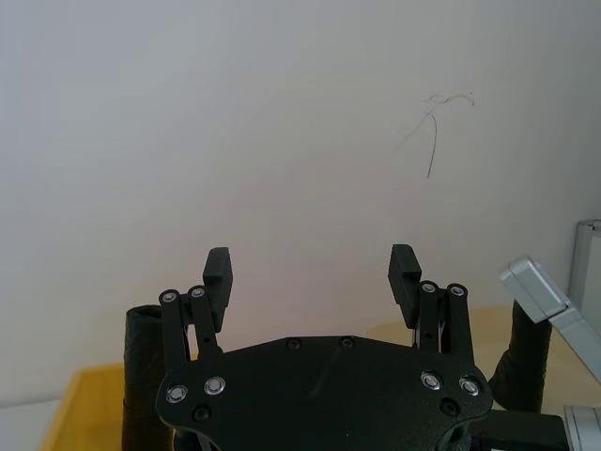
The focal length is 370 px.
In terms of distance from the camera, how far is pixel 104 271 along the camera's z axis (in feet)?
1.533

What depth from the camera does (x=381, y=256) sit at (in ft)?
2.096

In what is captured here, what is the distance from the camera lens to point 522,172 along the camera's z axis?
2.345 ft

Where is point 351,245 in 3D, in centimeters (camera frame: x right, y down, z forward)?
(8.6, 3.1, 61.2)

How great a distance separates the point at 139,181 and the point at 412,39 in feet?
1.531

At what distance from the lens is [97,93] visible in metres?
0.439

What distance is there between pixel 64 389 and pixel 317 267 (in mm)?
377

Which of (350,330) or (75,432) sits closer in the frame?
(75,432)

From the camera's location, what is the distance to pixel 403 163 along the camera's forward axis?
61.7cm

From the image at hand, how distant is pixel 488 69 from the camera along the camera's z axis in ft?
2.118

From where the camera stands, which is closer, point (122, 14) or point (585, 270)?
point (122, 14)

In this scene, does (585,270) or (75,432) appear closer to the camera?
(75,432)

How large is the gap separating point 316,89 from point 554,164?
54.0 centimetres

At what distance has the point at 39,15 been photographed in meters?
0.408

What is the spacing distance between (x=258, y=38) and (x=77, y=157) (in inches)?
11.02

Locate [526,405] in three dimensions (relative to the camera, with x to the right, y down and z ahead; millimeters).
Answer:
(223, 176, 361)

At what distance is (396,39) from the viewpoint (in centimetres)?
57.3

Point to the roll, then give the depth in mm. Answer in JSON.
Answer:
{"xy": [146, 377], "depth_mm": 339}
